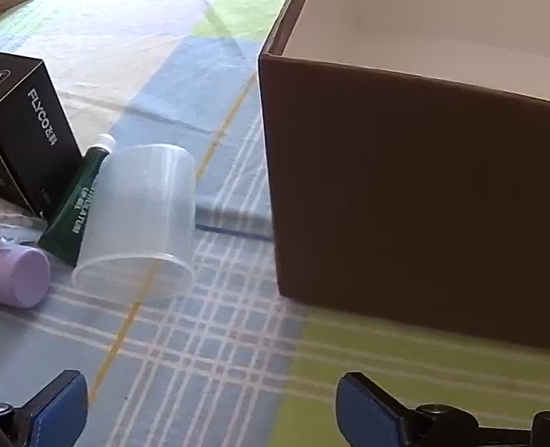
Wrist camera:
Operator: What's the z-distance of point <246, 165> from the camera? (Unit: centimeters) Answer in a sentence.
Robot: Point <246, 165> has a depth from the camera of 29.5 cm.
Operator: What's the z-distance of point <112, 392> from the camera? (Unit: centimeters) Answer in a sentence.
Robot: Point <112, 392> has a depth from the camera of 21.0 cm.
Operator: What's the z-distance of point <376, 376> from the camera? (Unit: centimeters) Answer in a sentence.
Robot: Point <376, 376> has a depth from the camera of 21.2 cm.
